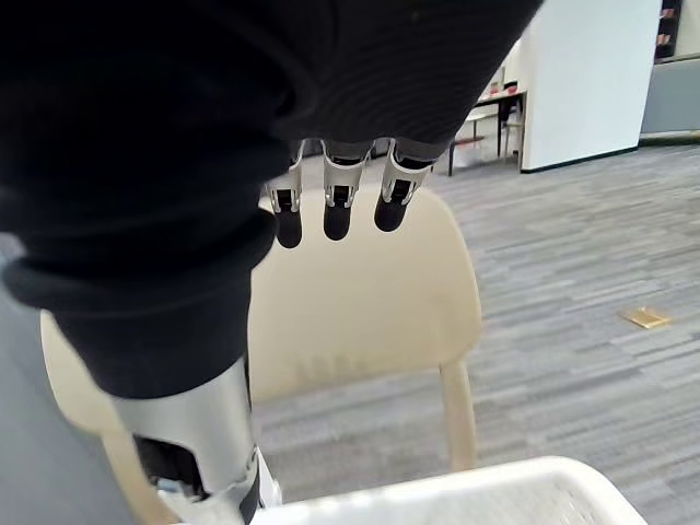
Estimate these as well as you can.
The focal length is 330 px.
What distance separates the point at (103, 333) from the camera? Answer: 61 millimeters
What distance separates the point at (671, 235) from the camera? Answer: 1455 millimeters
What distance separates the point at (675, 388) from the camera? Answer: 834 millimeters
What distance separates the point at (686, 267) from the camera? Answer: 1232 millimeters
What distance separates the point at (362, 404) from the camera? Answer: 994 millimeters
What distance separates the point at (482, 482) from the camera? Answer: 251 millimeters
